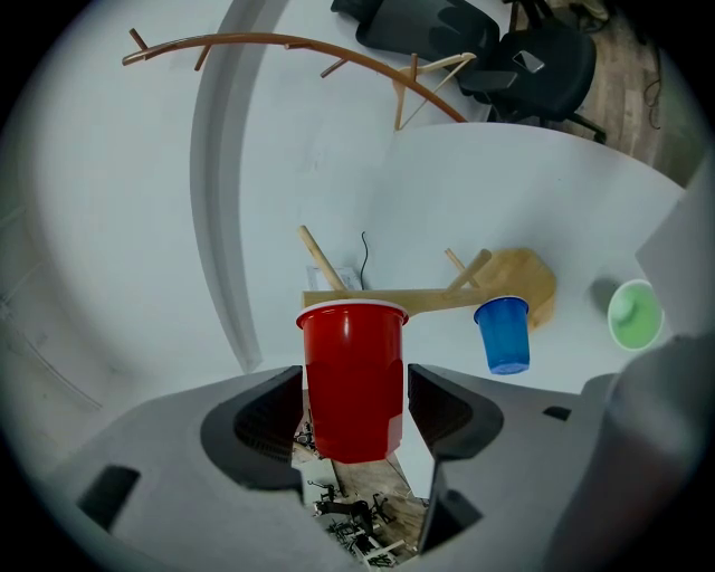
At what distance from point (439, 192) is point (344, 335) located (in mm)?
459

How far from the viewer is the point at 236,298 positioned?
2.983 ft

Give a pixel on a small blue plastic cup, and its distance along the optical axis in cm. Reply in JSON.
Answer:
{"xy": [504, 332], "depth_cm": 14.8}

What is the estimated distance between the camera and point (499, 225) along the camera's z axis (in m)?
0.253

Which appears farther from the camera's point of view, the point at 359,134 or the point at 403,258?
the point at 359,134

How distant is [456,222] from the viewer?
0.345 meters

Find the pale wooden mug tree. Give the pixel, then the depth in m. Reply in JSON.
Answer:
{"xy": [447, 298], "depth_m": 0.137}

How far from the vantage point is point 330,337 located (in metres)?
0.075

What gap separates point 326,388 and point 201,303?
101.6 centimetres

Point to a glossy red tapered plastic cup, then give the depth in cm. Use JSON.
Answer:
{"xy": [351, 359], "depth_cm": 7.0}

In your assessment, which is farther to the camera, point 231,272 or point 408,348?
point 231,272

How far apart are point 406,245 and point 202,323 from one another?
3.748 feet

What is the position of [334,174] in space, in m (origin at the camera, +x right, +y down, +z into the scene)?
(-0.099, -0.487, 0.674)

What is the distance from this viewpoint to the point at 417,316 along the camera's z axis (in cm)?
47.6

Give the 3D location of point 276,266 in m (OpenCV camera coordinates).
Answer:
(-0.439, -0.094, 0.869)

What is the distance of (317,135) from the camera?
55.1 cm

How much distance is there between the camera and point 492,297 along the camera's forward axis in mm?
177

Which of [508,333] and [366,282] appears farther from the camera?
[366,282]

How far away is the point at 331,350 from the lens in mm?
73

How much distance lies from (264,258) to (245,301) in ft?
1.118
